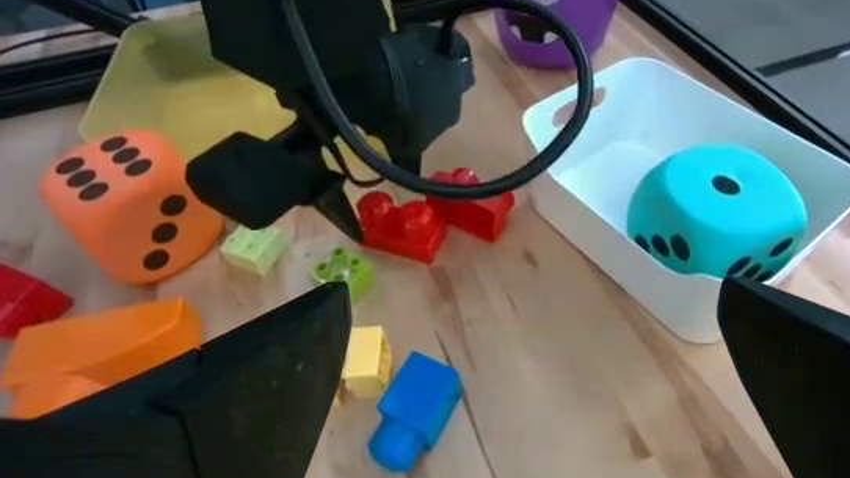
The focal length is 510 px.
**In the camera image, is it false that the teal die seen at (715,213) isn't on the small blue block seen at (424,394)'s right?**
yes

**If this photo were mirrored horizontally, which would appear on the left, the small blue block seen at (424,394) or the teal die seen at (715,213)?**
the teal die

**Does a leftward nudge carry the white tray seen at (661,115) away from the centre or toward the centre of the image?**
toward the centre

